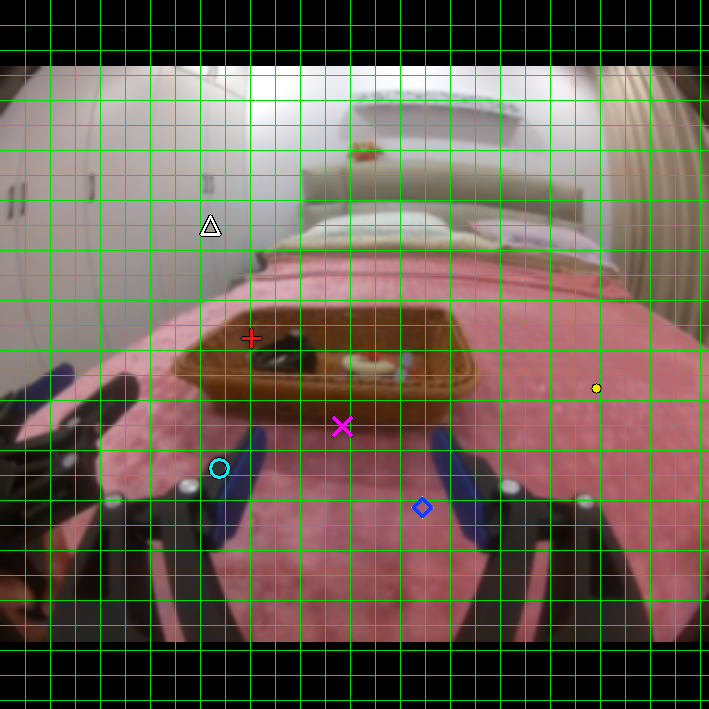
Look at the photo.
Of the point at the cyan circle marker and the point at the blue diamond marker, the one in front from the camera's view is the point at the cyan circle marker.
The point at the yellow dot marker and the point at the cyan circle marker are 40 cm apart.
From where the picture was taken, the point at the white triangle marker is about 151 cm away.
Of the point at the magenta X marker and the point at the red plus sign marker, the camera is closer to the point at the magenta X marker.
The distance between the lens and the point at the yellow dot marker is 27 cm.
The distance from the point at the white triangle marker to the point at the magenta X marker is 177 cm.
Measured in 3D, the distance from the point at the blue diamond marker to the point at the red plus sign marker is 31 cm.
